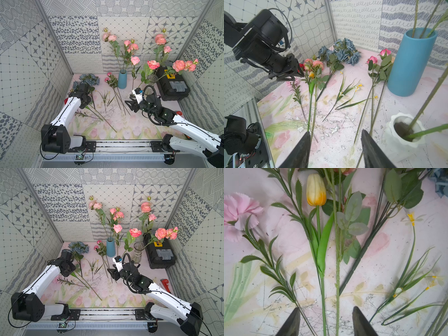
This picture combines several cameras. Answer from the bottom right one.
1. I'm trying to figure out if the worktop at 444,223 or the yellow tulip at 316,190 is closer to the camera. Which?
the yellow tulip
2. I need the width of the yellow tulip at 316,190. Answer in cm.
3.1 centimeters
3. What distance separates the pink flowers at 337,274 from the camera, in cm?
20.1 centimeters
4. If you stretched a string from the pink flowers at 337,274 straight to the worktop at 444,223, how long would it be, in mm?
258 millimeters
